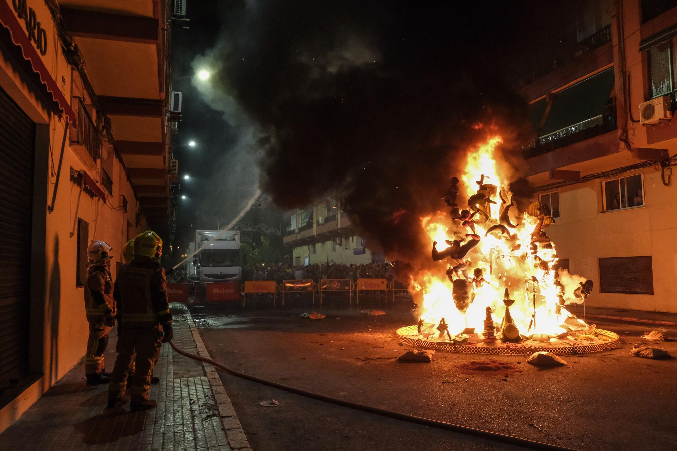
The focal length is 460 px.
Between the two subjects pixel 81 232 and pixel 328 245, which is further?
pixel 328 245

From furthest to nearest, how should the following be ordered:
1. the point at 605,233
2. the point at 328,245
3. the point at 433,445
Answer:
the point at 328,245 → the point at 605,233 → the point at 433,445

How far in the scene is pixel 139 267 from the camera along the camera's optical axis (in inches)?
208

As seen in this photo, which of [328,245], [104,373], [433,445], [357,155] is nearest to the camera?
[433,445]

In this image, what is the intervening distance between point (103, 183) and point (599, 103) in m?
15.7

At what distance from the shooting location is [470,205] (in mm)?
10352

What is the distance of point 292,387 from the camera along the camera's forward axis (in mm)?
6039

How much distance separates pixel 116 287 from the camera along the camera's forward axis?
551 centimetres

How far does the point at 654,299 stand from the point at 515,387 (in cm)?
1261

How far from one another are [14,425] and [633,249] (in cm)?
1803

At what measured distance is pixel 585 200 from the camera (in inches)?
716

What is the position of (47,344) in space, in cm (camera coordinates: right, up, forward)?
(-357, -146, 566)

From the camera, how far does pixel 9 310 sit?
16.1 ft

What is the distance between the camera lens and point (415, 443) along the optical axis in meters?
4.20

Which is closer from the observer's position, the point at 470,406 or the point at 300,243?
the point at 470,406

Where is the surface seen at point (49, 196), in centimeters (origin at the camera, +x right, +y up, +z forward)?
(-358, 35, 572)

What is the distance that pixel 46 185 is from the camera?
5.61 meters

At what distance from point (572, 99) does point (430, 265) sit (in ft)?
34.3

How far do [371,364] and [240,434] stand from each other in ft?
12.2

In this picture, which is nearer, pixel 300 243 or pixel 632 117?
pixel 632 117

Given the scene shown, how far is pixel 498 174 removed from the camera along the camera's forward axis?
11.8 meters

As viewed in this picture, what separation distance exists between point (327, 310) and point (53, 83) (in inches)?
527

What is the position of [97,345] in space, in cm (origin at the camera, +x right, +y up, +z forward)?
(-315, -157, 605)
